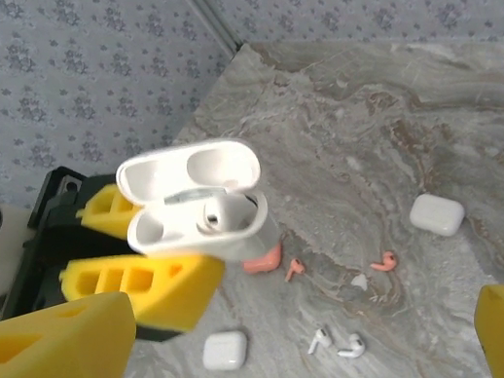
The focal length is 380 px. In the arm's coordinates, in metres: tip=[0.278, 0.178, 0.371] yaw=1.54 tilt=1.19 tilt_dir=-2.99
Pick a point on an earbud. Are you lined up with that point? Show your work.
Earbud: pixel (213, 213)
Spot straight below the gripper: below the picture
Offset right in the picture ≈ -0.041 m
Offset up in the picture ≈ 0.042 m
Picture right, in the arm's axes = (cos(yaw), sin(yaw)) = (cos(1.54), sin(1.54)) = (0.031, 1.000)
Picture up, in the arm's axes = (-sin(yaw), cos(yaw)) = (-1.000, 0.031)
Move = offset right × picture right + offset up × picture up = -0.041 × (0.031, 1.000) + 0.042 × (-1.000, 0.031) = (-0.043, -0.040) m
Target = tip + move = (0.278, 0.178) + (-0.043, -0.040) = (0.235, 0.138) m
Distance to move = √((-0.043)² + (-0.040)²) = 0.059 m
Lined up (within 0.02 m)? 0.059 ≥ 0.02, so no
